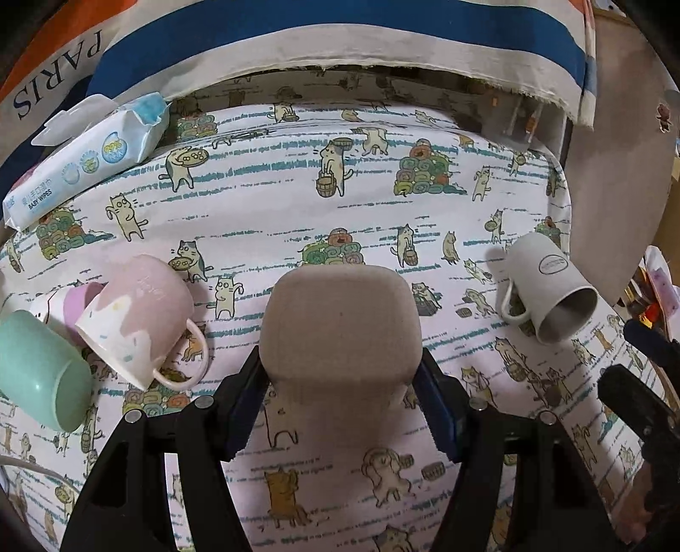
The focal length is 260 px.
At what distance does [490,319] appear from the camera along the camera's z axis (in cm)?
23.7

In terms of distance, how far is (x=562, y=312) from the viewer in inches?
8.77

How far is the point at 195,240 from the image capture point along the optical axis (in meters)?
0.220

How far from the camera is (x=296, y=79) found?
26.7 centimetres

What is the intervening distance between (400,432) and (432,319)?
11.7cm

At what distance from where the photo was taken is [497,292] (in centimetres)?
27.3

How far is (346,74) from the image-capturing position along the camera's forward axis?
283 mm

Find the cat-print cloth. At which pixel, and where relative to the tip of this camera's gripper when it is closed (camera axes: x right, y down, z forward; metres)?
(264, 204), offset (-0.066, -0.106, 0.089)

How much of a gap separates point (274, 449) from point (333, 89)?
412 millimetres

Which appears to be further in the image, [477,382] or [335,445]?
[477,382]

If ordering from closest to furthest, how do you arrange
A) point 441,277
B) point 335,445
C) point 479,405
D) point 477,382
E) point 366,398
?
point 479,405, point 366,398, point 335,445, point 477,382, point 441,277

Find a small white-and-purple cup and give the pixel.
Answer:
(70, 304)

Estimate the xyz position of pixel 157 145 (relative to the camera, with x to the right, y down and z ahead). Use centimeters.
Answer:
(-20.2, -15.5, 20.9)

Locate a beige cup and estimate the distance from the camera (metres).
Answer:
(340, 331), 0.099 metres

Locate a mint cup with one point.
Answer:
(41, 370)

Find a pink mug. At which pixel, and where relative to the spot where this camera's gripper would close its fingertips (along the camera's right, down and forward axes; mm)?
(140,323), offset (-141, -7, 15)

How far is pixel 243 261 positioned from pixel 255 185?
3.24 inches

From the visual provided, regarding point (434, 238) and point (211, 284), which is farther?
point (434, 238)

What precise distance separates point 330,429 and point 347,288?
111 millimetres

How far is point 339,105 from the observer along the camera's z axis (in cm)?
26.2

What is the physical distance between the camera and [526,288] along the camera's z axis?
0.739 ft

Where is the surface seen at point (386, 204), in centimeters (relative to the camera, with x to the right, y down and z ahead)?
(4.9, -8.2, 26.0)
